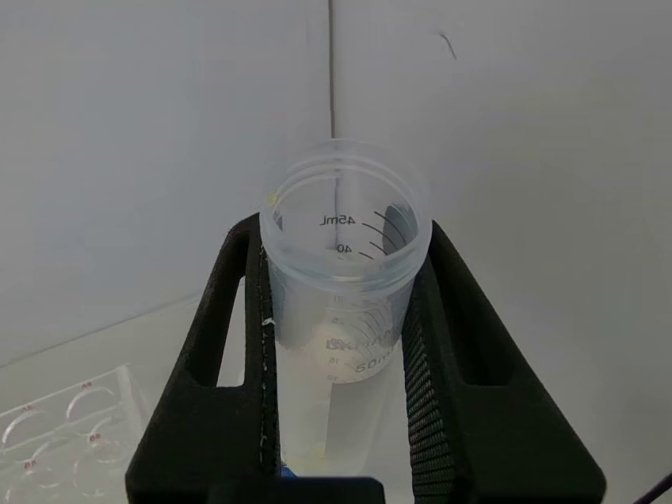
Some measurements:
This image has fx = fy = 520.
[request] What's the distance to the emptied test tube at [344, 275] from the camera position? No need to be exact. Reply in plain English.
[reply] 12 cm from the camera.
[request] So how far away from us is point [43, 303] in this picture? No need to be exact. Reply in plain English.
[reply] Estimated at 37 cm.
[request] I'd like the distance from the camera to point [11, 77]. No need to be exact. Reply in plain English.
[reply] Looks like 27 cm.
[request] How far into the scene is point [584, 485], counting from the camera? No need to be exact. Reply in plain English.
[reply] I'd estimate 9 cm.
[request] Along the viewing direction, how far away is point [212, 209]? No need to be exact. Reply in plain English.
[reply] Its depth is about 39 cm.
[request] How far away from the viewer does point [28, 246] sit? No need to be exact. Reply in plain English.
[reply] Looks like 34 cm.
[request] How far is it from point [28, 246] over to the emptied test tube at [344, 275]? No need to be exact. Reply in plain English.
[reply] 30 cm
